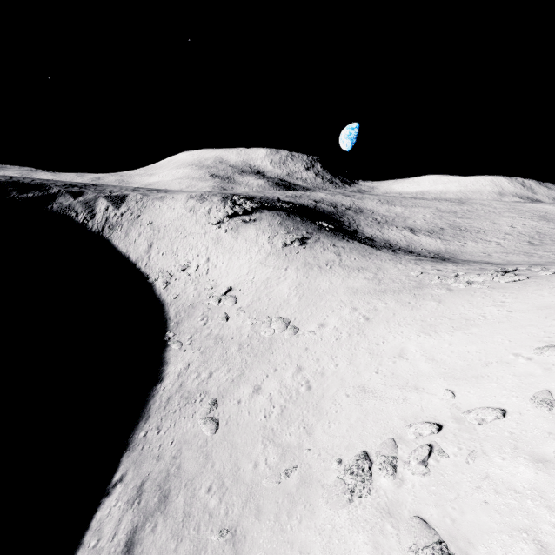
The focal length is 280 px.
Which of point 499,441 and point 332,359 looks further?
point 332,359

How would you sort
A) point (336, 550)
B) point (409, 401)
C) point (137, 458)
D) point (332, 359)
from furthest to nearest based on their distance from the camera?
point (332, 359)
point (137, 458)
point (409, 401)
point (336, 550)

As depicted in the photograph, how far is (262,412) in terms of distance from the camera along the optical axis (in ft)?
55.8

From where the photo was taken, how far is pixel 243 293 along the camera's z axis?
3403 cm

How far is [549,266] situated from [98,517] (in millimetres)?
32630

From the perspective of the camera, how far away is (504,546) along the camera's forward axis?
22.6 feet

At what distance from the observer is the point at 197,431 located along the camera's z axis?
16.8 metres

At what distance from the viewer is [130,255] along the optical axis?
138ft

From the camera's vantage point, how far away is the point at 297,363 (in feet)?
68.1

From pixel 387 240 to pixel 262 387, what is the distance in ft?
132

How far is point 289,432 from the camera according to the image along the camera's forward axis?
48.5 ft

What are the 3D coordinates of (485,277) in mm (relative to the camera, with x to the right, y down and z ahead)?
(16389, -35, 21911)

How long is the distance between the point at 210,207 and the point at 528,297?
146ft

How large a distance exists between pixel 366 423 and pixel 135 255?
40.1m

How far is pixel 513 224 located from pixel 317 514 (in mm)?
69895

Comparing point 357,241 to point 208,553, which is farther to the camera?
point 357,241

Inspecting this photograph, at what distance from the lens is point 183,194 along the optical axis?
181 feet

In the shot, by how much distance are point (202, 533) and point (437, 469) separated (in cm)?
920

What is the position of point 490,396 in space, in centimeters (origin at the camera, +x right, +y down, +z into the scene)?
(865, 483, 1132)

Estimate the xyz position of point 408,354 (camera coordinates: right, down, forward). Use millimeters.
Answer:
(7762, 4567, 16518)

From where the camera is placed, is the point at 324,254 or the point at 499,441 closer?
the point at 499,441

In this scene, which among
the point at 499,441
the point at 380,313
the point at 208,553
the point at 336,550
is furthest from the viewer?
the point at 380,313

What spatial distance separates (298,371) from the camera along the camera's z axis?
19860 millimetres
